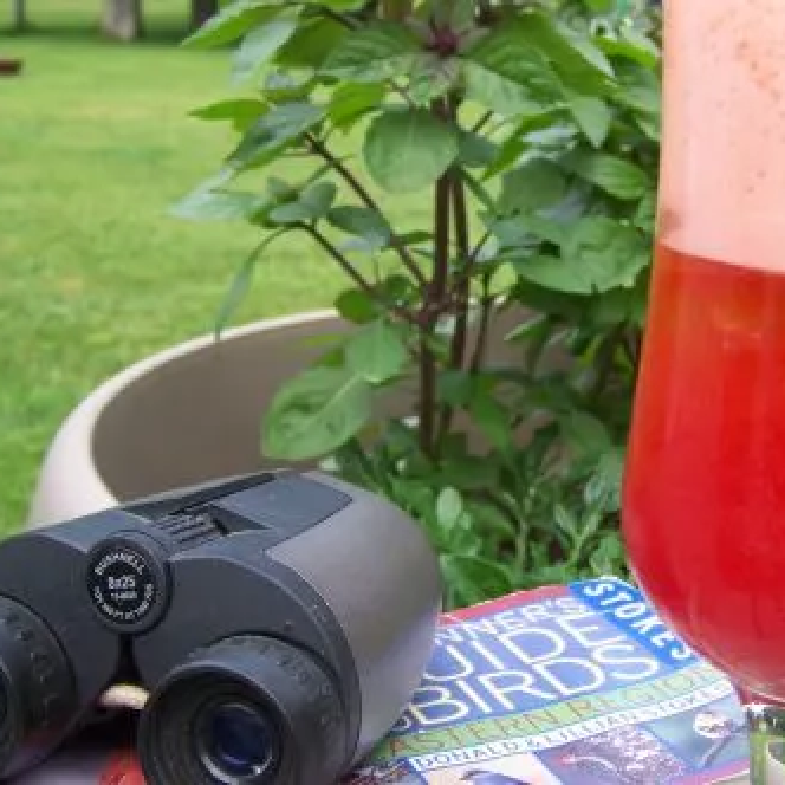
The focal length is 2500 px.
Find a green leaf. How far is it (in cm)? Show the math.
Location: (592, 258)
Endpoints: (523, 277), (646, 244)
Size in pixels = sqrt((646 - 523)^2 + (277 - 244)^2) = 127 px
Physical size: about 5.5 cm
Depth = focal length * physical size / size in pixels = 2500 * 5.5 / 127 = 108.3 cm
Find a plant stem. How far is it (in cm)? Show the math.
Location: (433, 299)
Endpoints: (429, 455), (443, 100)
Size in pixels = sqrt((443 - 429)^2 + (455 - 100)^2) = 355 px
Physical size: about 16.0 cm
Depth = focal length * physical size / size in pixels = 2500 * 16.0 / 355 = 112.7 cm
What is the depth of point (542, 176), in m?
1.11
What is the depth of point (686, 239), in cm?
76.2
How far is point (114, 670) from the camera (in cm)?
82.5
